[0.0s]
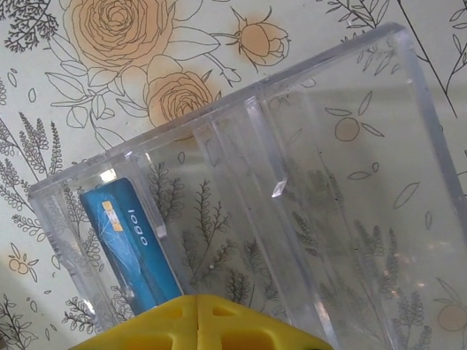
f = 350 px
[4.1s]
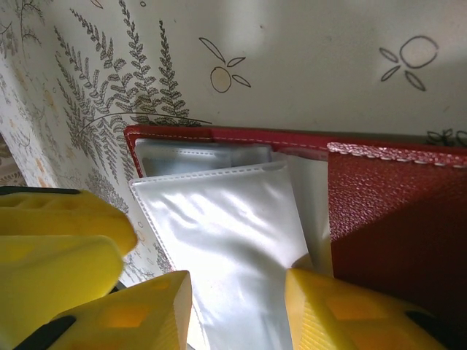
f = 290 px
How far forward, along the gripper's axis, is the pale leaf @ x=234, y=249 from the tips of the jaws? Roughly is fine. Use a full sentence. Along the gripper's pointing direction, the pale leaf @ x=234, y=249 lies ahead of the fingertips by 12 mm.
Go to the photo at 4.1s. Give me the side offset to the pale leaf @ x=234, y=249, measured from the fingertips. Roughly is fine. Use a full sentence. The lateral offset of the pale leaf @ x=234, y=249 from the gripper fingertips is 2 mm left.
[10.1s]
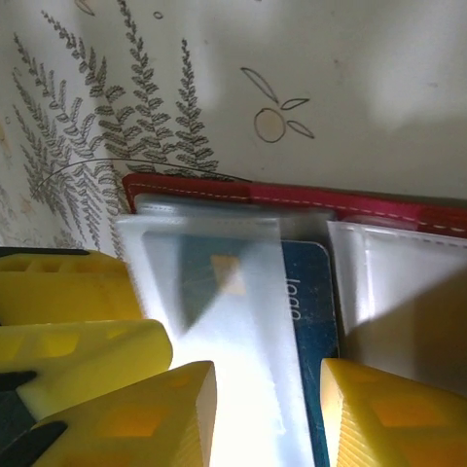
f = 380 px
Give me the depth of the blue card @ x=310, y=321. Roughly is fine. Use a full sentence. The blue card @ x=310, y=321 has a depth from the camera of 92 mm.
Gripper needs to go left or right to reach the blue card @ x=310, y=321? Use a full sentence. In this image, the blue card @ x=310, y=321 sits on the gripper's right.
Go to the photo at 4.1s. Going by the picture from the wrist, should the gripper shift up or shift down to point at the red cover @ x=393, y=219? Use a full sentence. Judging by the wrist camera, the tool tip reaches alignment with the red cover @ x=393, y=219 by moving up.
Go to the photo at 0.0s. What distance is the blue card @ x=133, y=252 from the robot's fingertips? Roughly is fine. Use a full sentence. The straight-line distance between the gripper tips and the blue card @ x=133, y=252 is 25 mm.
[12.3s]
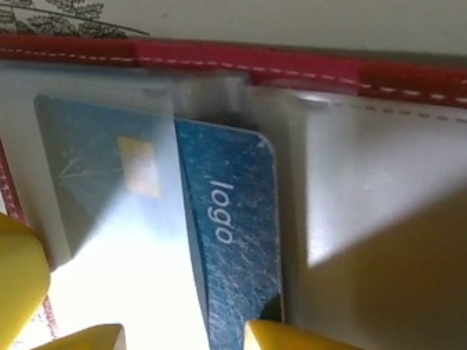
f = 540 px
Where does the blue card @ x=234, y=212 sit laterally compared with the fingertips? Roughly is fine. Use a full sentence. Compared with the fingertips, the blue card @ x=234, y=212 sits off to the side by 8 mm right.
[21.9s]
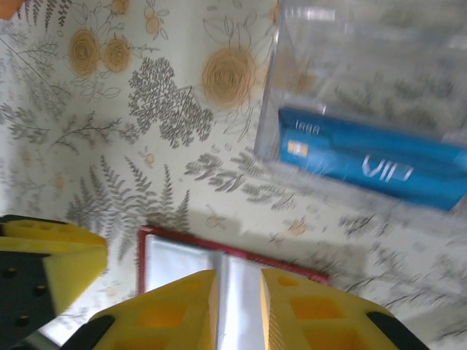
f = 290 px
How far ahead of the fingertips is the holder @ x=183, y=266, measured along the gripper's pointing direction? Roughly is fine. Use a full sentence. Depth-wise, along the approach, the holder @ x=183, y=266 lies in front of the fingers by 98 mm.
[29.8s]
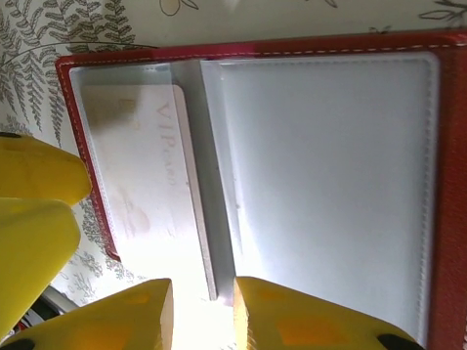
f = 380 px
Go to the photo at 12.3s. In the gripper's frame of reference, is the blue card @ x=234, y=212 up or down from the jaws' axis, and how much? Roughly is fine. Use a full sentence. Relative to where the jaws point in the wrist view, the blue card @ x=234, y=212 is 24 mm up.
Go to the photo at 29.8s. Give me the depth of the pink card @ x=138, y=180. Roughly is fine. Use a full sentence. From the lens, the pink card @ x=138, y=180 is about 148 mm away.
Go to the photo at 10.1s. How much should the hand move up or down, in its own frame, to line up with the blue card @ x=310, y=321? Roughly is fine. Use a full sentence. The TCP, moving up or down in the tool frame to center on the blue card @ x=310, y=321, needs to go 13 mm up.
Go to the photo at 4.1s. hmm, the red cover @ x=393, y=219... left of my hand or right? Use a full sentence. With respect to the fingers, the red cover @ x=393, y=219 is located on the right.
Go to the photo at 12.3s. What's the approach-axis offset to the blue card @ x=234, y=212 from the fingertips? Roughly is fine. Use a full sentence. For the fingertips to be even with the blue card @ x=234, y=212, the arm must advance 6 mm.
